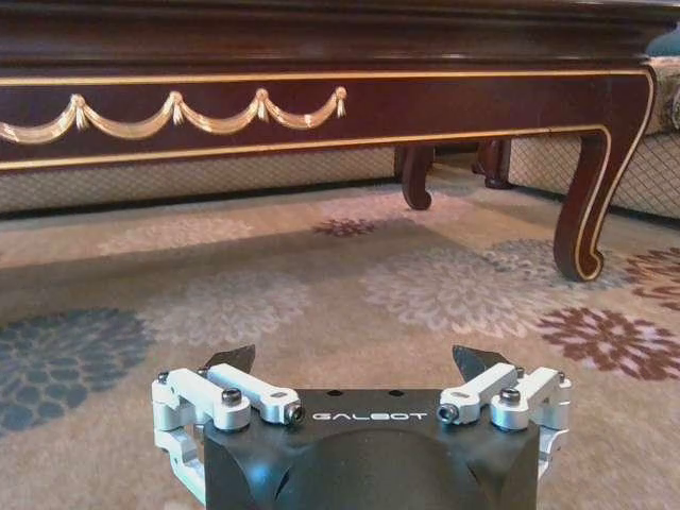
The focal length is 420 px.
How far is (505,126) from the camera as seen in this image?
686 millimetres

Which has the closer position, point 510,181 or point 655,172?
point 655,172

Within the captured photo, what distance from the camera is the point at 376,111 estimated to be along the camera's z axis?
23.92 inches

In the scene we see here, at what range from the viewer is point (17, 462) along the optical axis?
0.470 m

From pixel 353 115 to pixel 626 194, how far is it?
1.091 metres

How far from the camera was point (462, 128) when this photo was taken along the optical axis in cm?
66.2

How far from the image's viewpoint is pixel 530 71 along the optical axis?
0.663 metres

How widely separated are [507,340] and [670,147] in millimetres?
881

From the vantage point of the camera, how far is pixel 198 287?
36.15 inches

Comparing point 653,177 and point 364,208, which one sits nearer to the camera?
point 653,177

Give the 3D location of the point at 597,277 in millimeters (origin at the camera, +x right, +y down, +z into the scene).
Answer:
(566, 42, 888)

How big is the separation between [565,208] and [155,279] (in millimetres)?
915

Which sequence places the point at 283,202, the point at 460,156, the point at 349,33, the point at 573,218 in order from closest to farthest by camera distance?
1. the point at 349,33
2. the point at 573,218
3. the point at 283,202
4. the point at 460,156

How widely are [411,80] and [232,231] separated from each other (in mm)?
866

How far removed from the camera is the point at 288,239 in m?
1.221

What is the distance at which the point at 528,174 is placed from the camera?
1.612 metres

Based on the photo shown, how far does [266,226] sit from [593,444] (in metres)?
1.092

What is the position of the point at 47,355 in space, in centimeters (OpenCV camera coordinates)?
(-47.3, 16.0, 67.6)

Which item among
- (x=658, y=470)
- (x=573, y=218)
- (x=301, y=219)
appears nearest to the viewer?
(x=658, y=470)

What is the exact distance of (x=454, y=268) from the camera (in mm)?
965

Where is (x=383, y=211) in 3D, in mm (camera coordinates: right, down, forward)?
(173, -167, 1504)

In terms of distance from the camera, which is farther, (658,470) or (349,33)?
(349,33)

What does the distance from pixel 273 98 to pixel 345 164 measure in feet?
4.436
